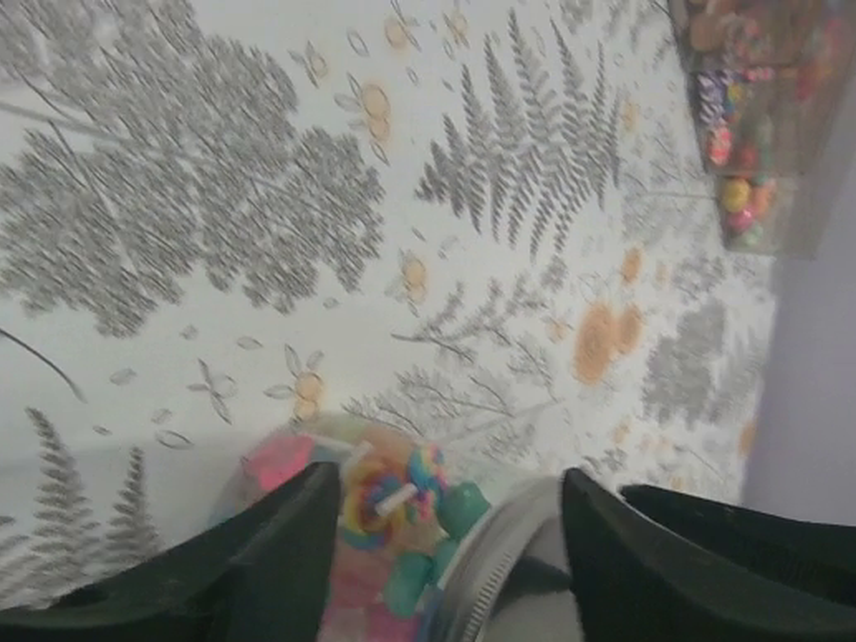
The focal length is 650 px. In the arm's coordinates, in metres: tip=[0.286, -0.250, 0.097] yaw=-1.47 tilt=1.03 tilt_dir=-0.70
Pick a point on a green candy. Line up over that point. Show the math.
Green candy: pixel (466, 505)
Where the gripper would land: (246, 422)
Error right in the image ~ 0.012 m
Error up in the image ~ -0.010 m
Image right, in the arm's axes = (cos(yaw), sin(yaw)) = (cos(-1.47), sin(-1.47)) = (0.101, -0.995)
Image up, in the arm's axes = (-sin(yaw), cos(yaw)) = (0.995, 0.101)
Move = error right * image right + error up * image up = 0.012 * (0.101, -0.995) + (-0.010) * (0.995, 0.101) = (-0.009, -0.013) m
Target = tip + move = (0.286, -0.250) + (-0.009, -0.013) = (0.277, -0.263) m
Distance to move = sqrt((-0.009)**2 + (-0.013)**2) = 0.016 m
Lined up before the move (within 0.02 m)? 0.016 < 0.02, so yes
